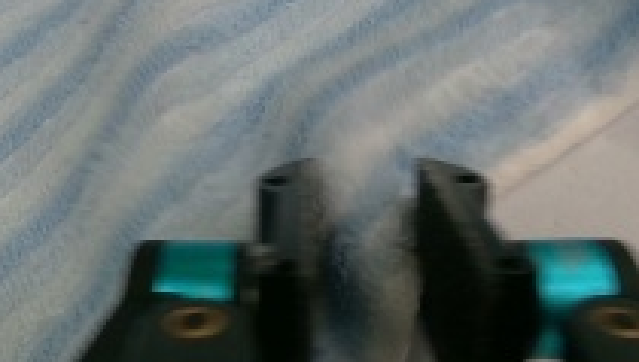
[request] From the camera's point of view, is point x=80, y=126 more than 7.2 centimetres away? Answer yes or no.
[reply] Yes
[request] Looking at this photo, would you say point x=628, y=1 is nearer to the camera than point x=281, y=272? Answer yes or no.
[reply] No
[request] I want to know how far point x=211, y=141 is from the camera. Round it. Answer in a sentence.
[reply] Seen from the camera, point x=211, y=141 lies at a depth of 11 centimetres.
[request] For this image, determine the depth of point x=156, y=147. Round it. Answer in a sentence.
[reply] In camera coordinates, point x=156, y=147 has a depth of 11 centimetres.
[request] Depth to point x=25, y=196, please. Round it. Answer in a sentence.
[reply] Judging by eye, point x=25, y=196 is 11 centimetres from the camera.
